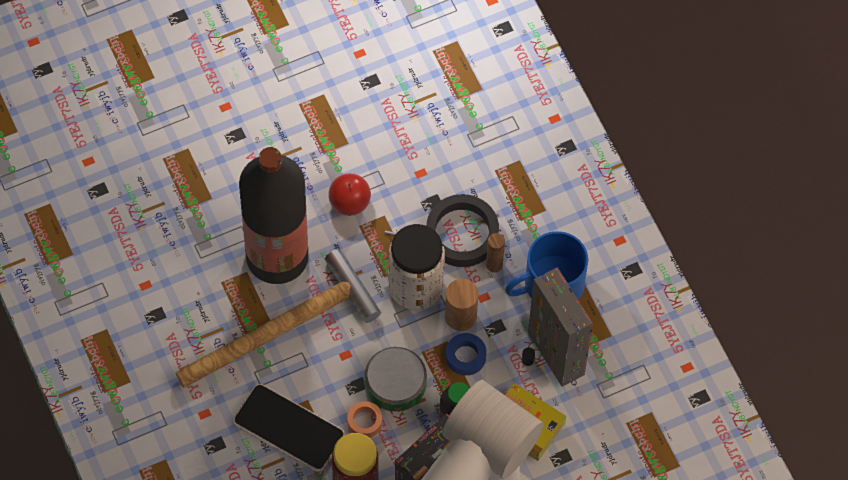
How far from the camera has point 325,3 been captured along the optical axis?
14.703ft

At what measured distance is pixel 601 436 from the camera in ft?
13.799

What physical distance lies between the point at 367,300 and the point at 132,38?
544 mm

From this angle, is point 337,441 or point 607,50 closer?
point 337,441

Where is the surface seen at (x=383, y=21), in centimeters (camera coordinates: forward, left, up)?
(447.0, 5.9, 31.7)

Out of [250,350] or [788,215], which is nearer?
[250,350]

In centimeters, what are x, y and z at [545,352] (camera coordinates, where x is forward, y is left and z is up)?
(422.8, -16.7, -15.4)

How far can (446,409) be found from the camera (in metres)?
4.131

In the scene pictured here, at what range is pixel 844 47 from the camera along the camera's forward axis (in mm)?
5490

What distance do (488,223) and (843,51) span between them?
4.504 feet

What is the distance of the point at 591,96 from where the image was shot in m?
5.442

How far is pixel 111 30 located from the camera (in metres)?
4.458

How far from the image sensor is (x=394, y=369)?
4205 millimetres

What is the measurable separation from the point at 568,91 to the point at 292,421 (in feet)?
2.108

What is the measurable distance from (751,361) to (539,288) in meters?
1.214

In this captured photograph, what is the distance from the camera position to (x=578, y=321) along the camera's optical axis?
4.078 meters

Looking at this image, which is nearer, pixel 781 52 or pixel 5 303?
pixel 5 303
